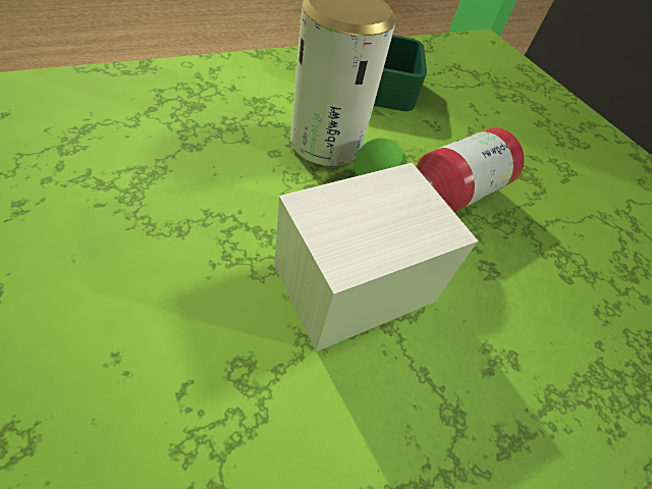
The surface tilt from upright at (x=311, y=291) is 0 degrees.
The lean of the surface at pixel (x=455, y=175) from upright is 48 degrees.
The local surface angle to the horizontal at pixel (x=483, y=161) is 27 degrees.
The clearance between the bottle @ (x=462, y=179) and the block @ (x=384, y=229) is 19 mm.
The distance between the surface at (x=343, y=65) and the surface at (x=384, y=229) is 128 mm.
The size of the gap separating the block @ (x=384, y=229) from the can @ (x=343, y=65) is 74 mm.
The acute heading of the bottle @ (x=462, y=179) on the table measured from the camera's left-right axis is 35 degrees.
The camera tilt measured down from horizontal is 52 degrees.
